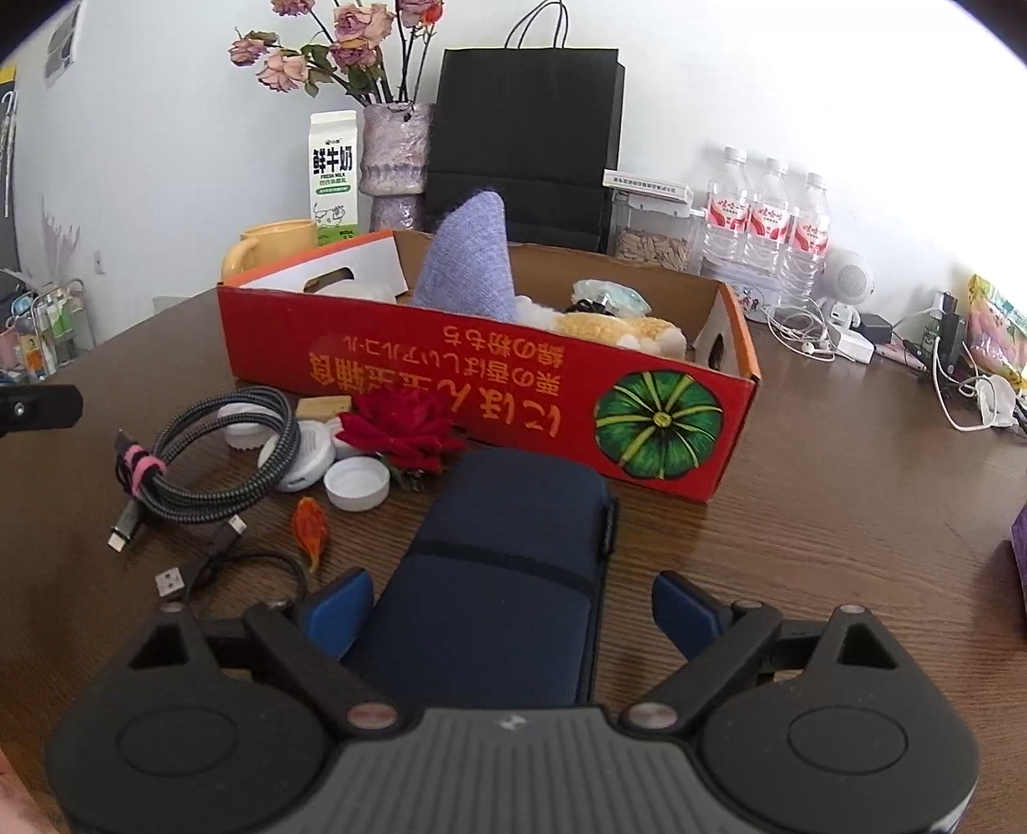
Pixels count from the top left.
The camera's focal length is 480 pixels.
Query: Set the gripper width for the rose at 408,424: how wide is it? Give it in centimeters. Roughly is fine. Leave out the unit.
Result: 5
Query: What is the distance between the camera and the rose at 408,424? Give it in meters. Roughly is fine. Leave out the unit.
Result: 0.21
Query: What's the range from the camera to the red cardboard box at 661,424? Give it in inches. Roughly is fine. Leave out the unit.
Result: 8
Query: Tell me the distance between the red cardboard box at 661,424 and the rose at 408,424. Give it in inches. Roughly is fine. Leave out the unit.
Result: 4
